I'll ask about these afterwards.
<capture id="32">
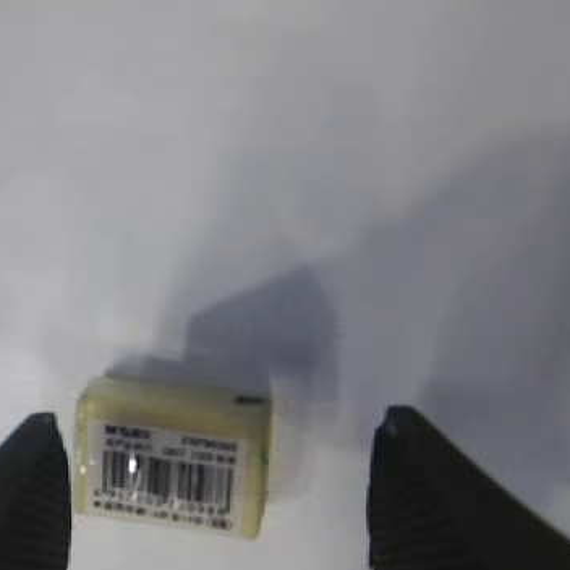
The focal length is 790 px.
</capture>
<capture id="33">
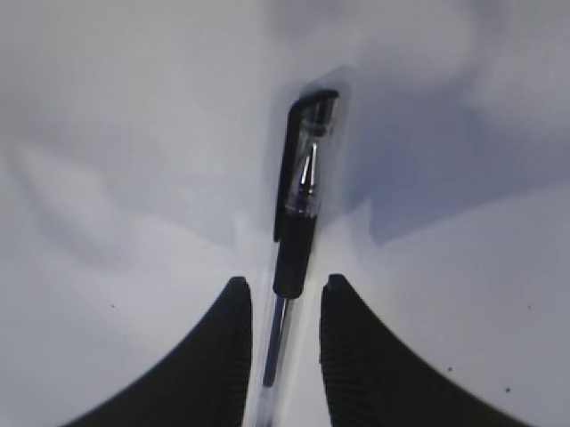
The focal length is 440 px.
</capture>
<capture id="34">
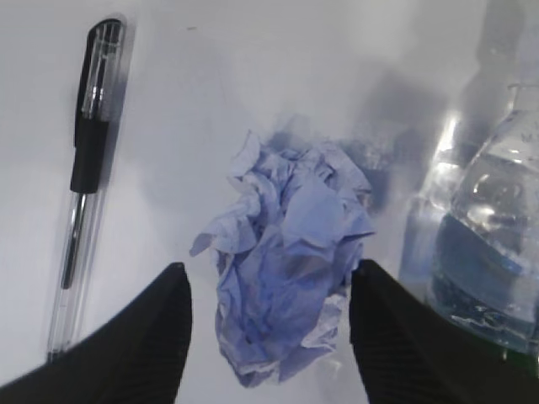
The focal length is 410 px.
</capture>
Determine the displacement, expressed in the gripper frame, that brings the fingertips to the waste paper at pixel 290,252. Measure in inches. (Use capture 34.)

Right: 0.3 inches / up: 0.2 inches / forward: 0.2 inches

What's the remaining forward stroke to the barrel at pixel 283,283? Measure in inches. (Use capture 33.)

0.7 inches

